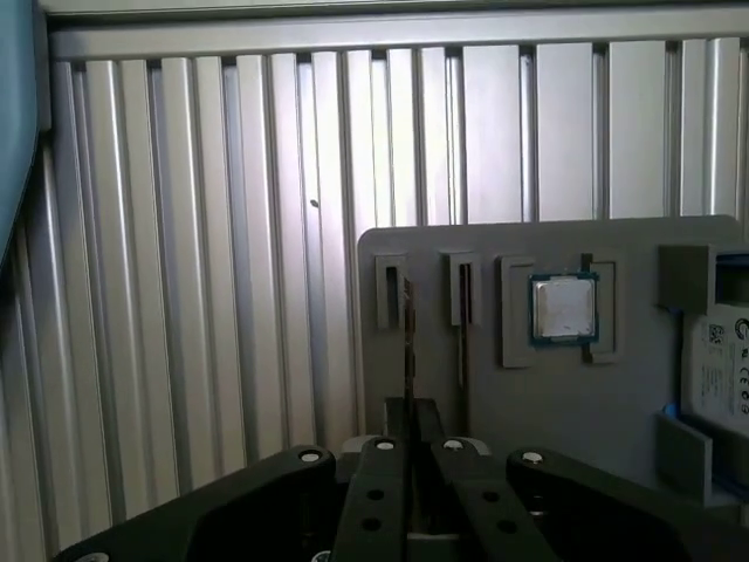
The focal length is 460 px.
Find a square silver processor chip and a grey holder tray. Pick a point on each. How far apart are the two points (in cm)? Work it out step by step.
Square silver processor chip: pixel (565, 307), depth ≈ 23.4 cm
Grey holder tray: pixel (609, 404), depth ≈ 24.9 cm
Gap across the image ≈ 6.1 cm
Depth gap = 24.9 - 23.4 = 1.5 cm
Straight-line distance = sqrt(gap across the image^2 + depth gap^2) = sqrt(6.1^2 + 1.5^2) = 6.3 cm
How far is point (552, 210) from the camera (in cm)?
24.8
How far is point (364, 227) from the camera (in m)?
0.25
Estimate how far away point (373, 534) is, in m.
0.08
